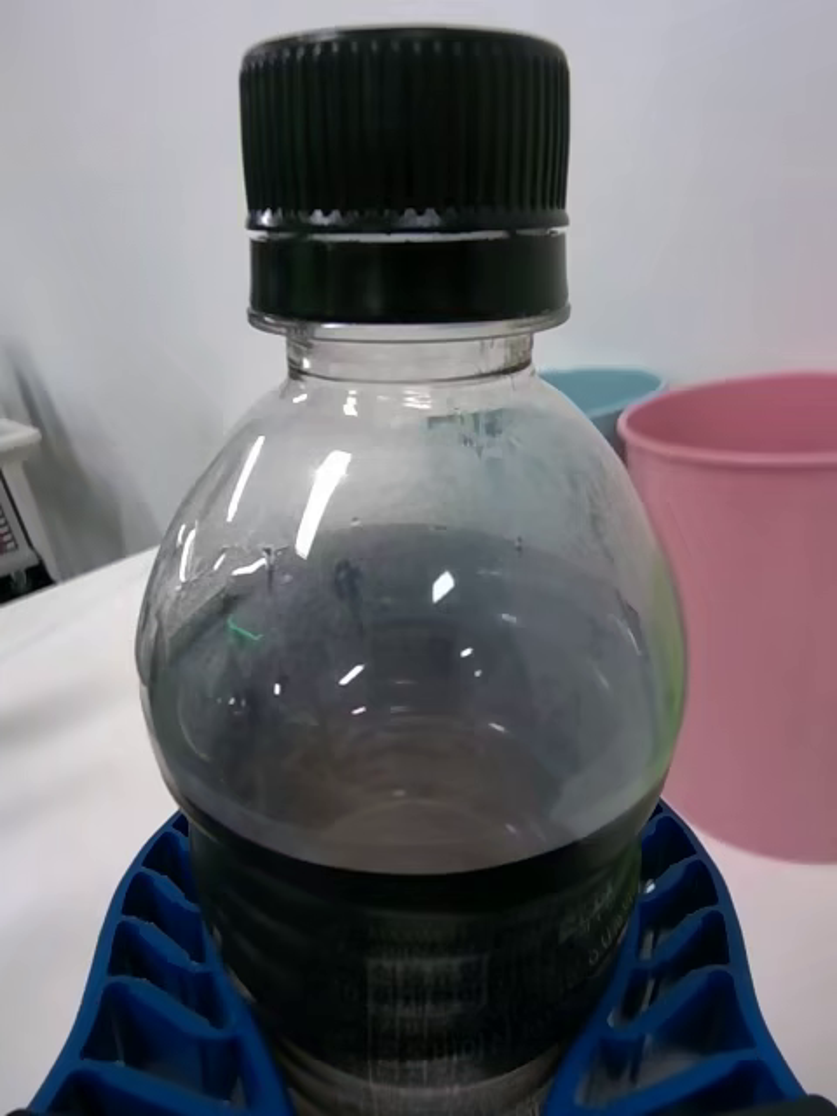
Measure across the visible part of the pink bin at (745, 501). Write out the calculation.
Actual size ≈ 25.8 cm
Edges: (728, 382), (728, 839)
Size in pixels = 839 - 382 = 457 px
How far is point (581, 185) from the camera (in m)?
0.464
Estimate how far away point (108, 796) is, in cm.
49.3
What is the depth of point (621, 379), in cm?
48.9
